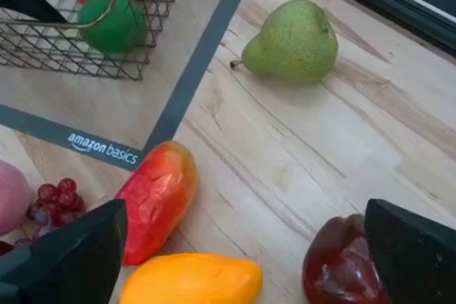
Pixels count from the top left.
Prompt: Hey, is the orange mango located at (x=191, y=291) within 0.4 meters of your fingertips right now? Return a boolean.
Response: True

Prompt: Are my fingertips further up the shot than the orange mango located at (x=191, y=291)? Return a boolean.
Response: True

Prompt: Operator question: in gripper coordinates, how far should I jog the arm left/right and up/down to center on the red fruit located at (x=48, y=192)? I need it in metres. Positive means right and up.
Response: (-0.170, -0.101)

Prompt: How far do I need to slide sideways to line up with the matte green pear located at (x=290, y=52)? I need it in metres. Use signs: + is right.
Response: +0.061

